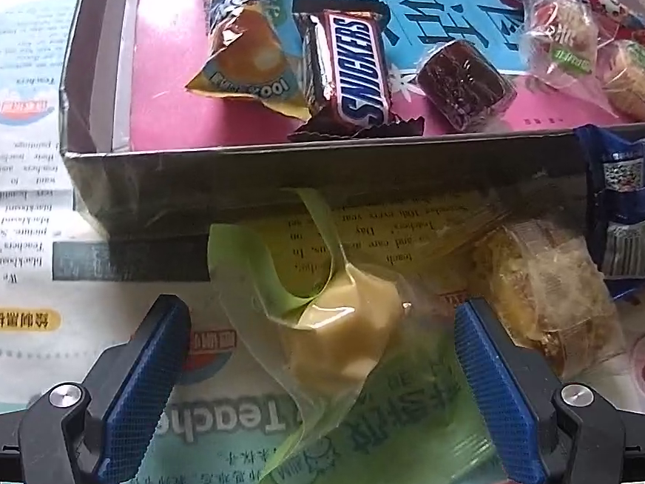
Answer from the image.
<question>How wide do my fingers need to spread to hold the pale yellow candy?</question>
<answer>0.021 m.</answer>
